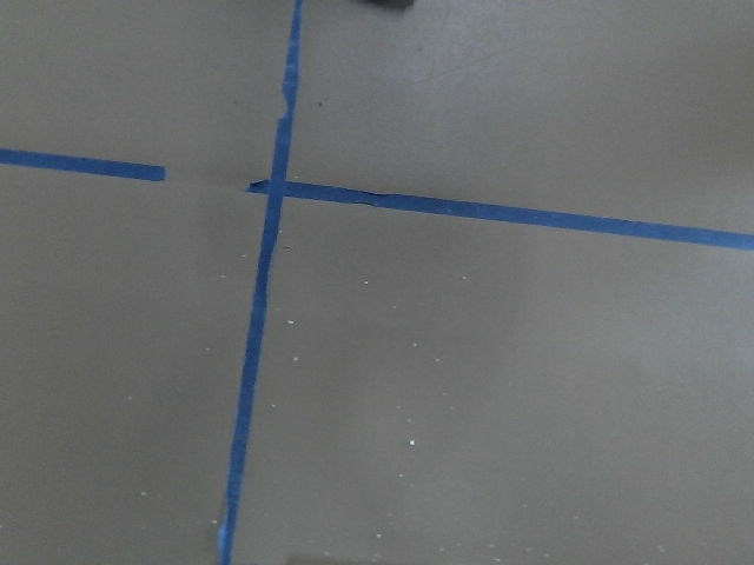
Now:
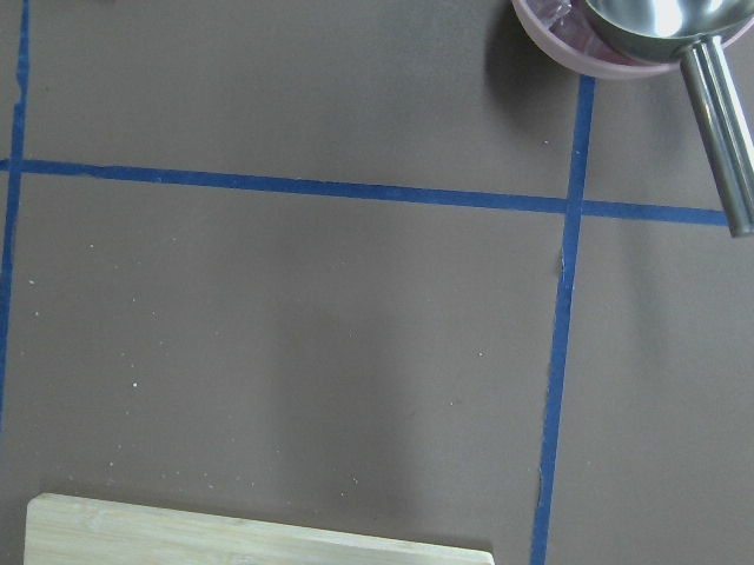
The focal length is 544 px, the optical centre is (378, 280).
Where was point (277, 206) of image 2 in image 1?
[581, 246]
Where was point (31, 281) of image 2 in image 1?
[290, 321]
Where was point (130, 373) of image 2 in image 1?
[405, 429]
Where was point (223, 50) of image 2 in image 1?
[524, 77]
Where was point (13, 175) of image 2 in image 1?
[273, 199]
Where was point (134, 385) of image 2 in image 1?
[411, 443]
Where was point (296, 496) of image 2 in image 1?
out of view
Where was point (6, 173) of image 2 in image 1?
[264, 196]
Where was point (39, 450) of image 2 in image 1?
[289, 520]
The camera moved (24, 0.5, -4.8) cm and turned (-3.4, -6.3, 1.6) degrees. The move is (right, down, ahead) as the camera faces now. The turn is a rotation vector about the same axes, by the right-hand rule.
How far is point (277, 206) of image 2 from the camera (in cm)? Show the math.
Same point in image 1: (581, 246)
Lens distortion: small
With the camera's turn undone = (581, 246) rotated by (3.4, 6.3, -1.6) degrees = (652, 204)
Parallax in x = 652 − 277 = 375 px
Pixels from centre = 652 − 378 = 274 px
Depth = (focal length × move right − pixels from centre × move ahead) / parallax = (544 × 24 − 274 × (-4.8)) / 375 = (13056 − (-1315.2)) / 375 = 14371.2 / 375 = 38.3 cm
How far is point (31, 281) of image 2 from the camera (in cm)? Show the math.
Same point in image 1: (290, 321)
Lens distortion: small
With the camera's turn undone = (290, 321) rotated by (3.4, 6.3, -1.6) degrees = (351, 290)
Parallax in x = 351 − 31 = 320 px
Pixels from centre = 351 − 378 = -27 px
Depth = (focal length × move right − pixels from centre × move ahead) / parallax = (544 × 24 − (-27) × (-4.8)) / 320 = (13056 − 129.6) / 320 = 12926.4 / 320 = 40.4 cm
